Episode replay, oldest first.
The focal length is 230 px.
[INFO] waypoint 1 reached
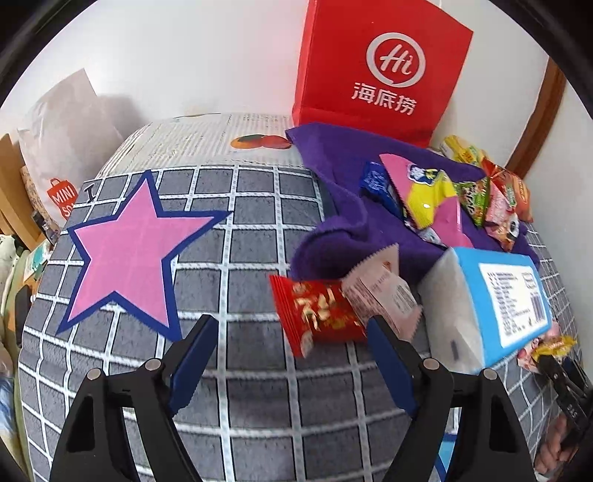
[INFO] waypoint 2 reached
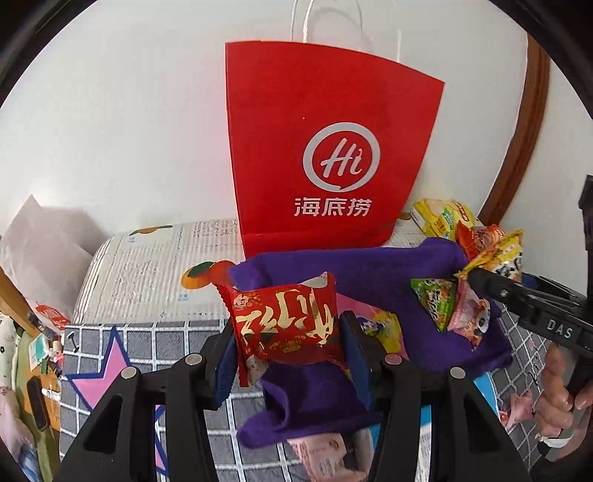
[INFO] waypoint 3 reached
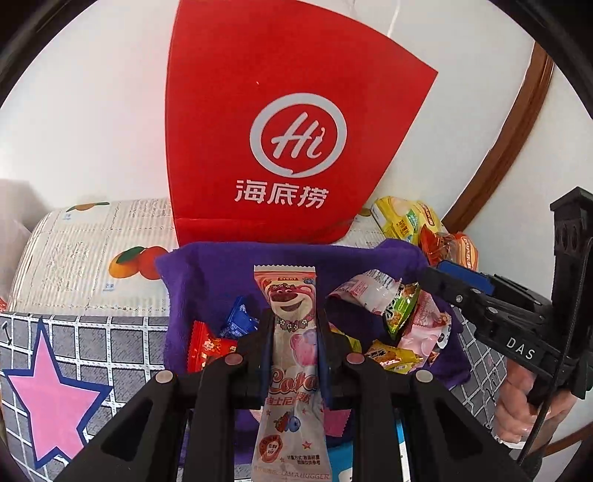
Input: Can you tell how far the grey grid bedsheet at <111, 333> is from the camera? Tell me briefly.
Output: About 16.2 centimeters.
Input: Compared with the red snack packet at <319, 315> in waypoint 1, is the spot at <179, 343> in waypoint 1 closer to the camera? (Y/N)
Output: Y
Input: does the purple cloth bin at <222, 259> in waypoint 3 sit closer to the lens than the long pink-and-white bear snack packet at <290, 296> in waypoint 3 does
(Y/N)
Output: N
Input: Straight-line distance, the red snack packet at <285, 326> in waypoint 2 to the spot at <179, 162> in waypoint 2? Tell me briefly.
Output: About 30.8 centimeters, straight-line.
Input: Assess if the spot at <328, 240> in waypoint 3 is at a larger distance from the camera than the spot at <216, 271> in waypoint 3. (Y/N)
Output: Y
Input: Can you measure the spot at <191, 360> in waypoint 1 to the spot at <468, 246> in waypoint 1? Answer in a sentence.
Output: I get 23.1 centimeters.
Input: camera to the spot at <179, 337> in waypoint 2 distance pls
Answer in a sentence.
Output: I'd say 22.5 centimeters.
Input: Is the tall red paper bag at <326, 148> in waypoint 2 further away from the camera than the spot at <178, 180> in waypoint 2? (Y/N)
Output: N
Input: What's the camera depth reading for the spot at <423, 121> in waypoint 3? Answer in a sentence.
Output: That's 30.3 centimeters.
